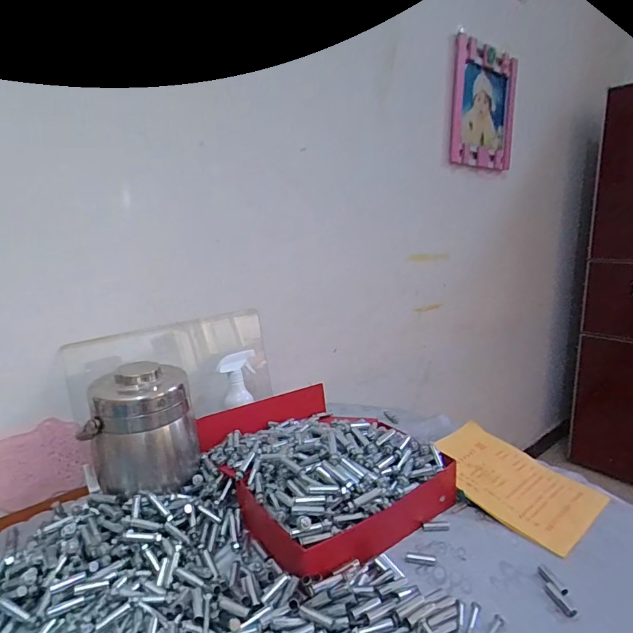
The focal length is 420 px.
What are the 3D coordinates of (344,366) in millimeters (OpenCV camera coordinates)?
(79, 140, 1186)

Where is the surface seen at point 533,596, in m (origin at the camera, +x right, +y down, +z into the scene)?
(0.270, 0.348, 0.527)

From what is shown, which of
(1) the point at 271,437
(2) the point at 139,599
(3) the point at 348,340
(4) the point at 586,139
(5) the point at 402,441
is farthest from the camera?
(4) the point at 586,139

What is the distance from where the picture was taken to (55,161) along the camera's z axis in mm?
696

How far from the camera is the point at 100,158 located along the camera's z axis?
0.73m

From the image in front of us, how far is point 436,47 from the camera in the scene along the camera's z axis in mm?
1127

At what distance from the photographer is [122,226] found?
0.78 metres

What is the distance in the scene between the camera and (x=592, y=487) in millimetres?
721

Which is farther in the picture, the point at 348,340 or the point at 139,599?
the point at 348,340

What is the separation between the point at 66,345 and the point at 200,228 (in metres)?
0.33

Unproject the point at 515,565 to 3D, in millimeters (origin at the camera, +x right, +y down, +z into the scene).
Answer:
(267, 336, 571)

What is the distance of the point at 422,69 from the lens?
113.9 cm

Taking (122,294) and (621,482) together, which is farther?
(621,482)

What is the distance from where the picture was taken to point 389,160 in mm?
1194

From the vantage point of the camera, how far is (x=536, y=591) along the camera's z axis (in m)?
0.53

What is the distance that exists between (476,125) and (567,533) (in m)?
1.20

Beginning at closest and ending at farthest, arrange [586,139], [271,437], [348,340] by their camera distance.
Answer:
[271,437]
[348,340]
[586,139]

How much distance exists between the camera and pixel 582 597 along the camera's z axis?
514mm

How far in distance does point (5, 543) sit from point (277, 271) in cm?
67.1

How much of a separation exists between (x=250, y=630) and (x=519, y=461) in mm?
532

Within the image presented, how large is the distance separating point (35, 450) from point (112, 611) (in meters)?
0.35

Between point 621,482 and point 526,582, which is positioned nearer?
point 526,582

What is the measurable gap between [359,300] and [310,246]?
0.788 feet
